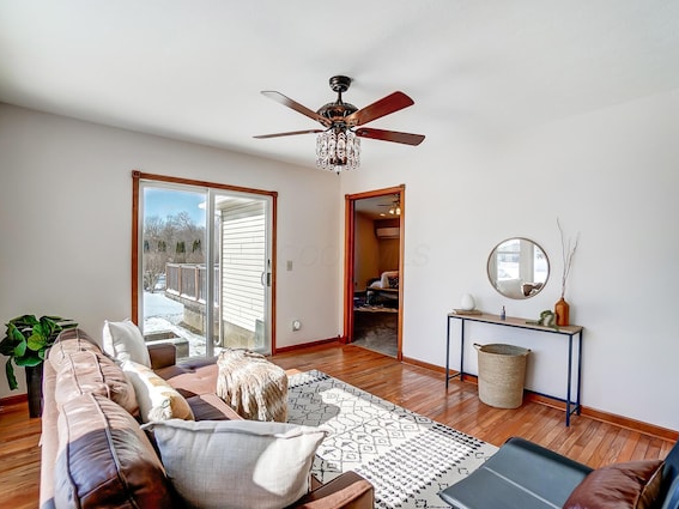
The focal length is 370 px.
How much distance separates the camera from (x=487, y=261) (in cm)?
368

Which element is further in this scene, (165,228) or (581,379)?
(165,228)

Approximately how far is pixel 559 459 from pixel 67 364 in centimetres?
223

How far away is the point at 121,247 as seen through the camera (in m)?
3.71

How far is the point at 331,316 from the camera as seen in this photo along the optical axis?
212 inches

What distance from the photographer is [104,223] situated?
3622mm

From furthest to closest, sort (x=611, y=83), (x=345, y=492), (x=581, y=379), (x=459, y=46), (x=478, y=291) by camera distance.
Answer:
(x=478, y=291) > (x=581, y=379) > (x=611, y=83) > (x=459, y=46) > (x=345, y=492)

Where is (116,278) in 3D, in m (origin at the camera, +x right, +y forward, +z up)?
(-2.18, 3.68, -0.23)

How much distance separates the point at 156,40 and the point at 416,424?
312 cm

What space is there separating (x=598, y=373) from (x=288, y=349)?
3455 millimetres

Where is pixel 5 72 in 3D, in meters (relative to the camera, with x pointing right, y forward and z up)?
(-2.29, 2.60, 1.25)

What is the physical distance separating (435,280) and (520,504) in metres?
2.94

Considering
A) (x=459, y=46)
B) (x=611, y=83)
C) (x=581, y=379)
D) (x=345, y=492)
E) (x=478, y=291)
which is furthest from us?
(x=478, y=291)

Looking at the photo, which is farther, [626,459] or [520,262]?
[520,262]

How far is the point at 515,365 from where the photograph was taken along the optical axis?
10.3ft

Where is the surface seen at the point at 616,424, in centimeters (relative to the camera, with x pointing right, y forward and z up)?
(222, 284, -136)

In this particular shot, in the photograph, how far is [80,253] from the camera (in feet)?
11.5

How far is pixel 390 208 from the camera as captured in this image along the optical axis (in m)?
8.48

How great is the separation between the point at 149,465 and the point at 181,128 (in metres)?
3.42

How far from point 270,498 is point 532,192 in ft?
10.9

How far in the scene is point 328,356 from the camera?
471 cm

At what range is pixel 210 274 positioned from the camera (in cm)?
432

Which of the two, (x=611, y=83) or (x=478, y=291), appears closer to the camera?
(x=611, y=83)
